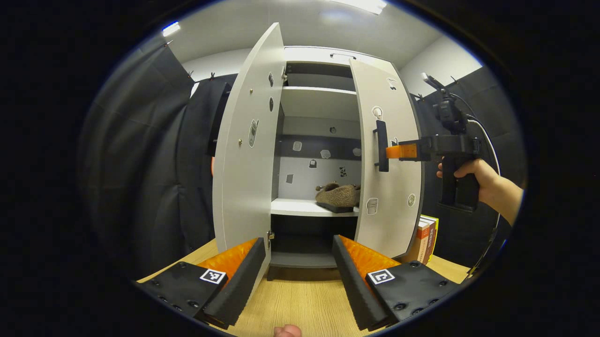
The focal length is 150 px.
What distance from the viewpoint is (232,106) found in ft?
0.545

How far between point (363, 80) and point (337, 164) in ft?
1.408

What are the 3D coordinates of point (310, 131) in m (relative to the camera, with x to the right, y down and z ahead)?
(0.056, -0.207, 0.667)

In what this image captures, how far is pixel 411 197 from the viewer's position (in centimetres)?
36.4

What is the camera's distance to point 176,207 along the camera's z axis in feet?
2.379

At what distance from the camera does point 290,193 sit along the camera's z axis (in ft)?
2.217

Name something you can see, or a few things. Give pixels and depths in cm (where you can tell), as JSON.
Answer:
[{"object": "wooden floor", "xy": [295, 299]}, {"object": "black handle", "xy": [380, 145]}, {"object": "white shoe cabinet", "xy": [318, 100], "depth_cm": 51.8}]

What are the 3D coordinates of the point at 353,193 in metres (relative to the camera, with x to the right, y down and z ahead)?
(0.144, 0.067, 0.373)

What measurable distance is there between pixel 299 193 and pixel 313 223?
0.190 m

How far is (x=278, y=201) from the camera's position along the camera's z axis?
54.7 centimetres

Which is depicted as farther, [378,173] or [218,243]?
[378,173]

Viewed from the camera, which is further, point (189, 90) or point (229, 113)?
point (189, 90)

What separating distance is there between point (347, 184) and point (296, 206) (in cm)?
31.0

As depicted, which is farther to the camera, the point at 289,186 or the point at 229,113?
the point at 289,186

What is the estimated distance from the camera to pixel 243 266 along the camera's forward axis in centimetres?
8.6

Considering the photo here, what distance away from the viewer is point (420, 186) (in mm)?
369

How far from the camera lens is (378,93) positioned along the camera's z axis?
0.365 meters

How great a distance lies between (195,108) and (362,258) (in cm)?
124.7
